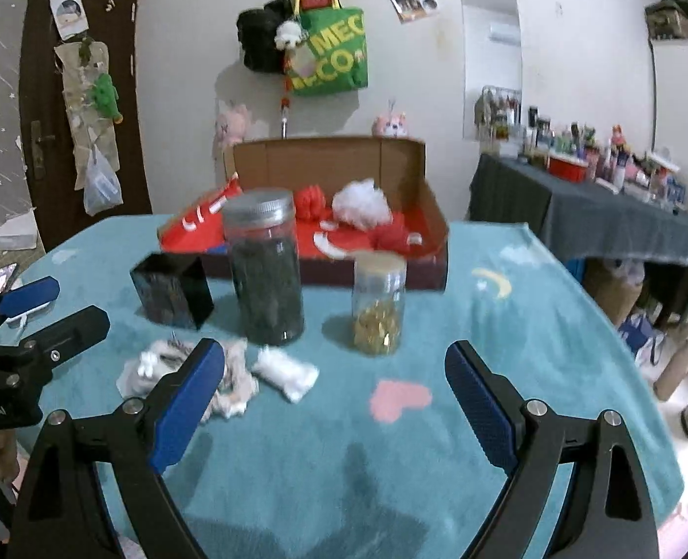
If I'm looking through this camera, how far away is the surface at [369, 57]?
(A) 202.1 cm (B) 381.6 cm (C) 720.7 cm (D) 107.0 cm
D
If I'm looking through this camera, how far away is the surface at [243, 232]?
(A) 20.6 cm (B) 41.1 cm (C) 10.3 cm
A
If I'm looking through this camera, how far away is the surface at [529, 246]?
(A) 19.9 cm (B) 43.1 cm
B
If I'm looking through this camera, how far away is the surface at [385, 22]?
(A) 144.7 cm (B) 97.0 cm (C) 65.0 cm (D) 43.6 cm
B
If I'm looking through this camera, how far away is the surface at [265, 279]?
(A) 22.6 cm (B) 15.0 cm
A
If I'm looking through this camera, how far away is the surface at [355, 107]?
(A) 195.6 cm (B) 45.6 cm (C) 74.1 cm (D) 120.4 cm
D
